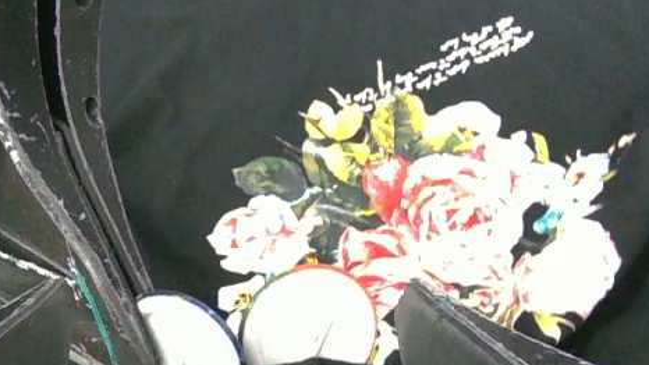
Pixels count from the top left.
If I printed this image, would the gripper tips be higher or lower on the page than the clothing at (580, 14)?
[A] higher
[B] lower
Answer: [B] lower
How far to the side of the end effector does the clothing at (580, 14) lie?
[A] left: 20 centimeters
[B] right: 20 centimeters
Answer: [B] right: 20 centimeters
